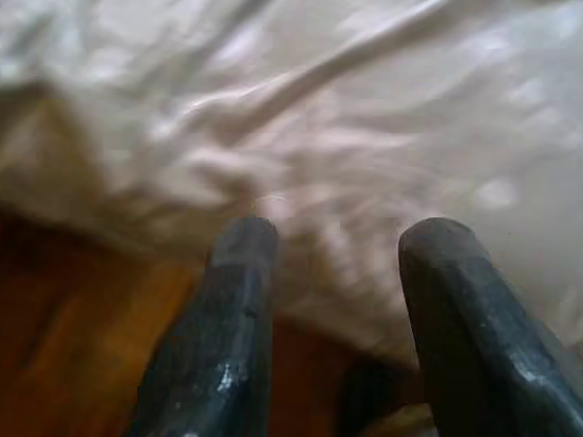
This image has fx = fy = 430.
Prompt: What's the distance to the surface at (375, 154) from the camera position? (Unit: inches) A rough figure will do.
Response: I'd estimate 10 inches.

Prompt: Let me check the distance from the surface at (210, 74) to the surface at (94, 330). (Unit: inches) A rough figure will do.
Response: Close to 31 inches.

Prompt: Report the depth value at the surface at (411, 169). (Unit: inches) A rough figure will do.
Response: Looks like 10 inches.

